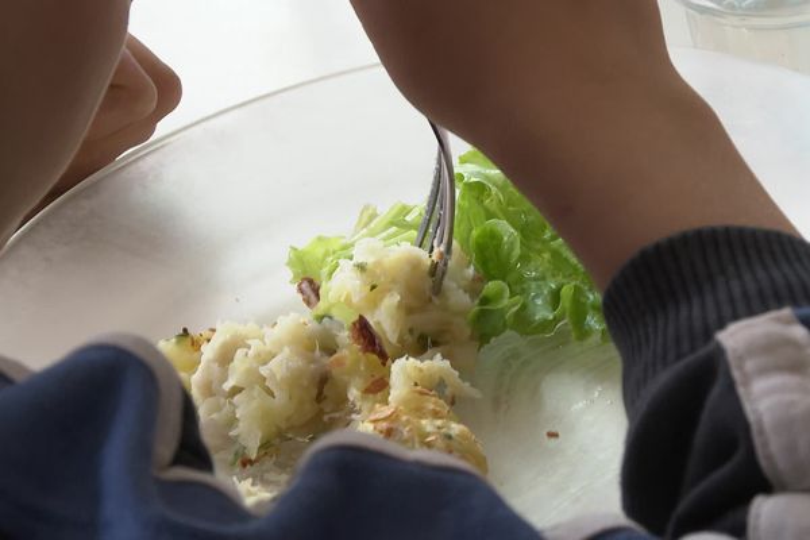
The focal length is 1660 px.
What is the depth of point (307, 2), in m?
0.757
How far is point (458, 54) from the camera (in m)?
0.451
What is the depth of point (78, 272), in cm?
57.7
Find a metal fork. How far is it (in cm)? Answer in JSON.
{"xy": [439, 212], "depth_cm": 55.9}
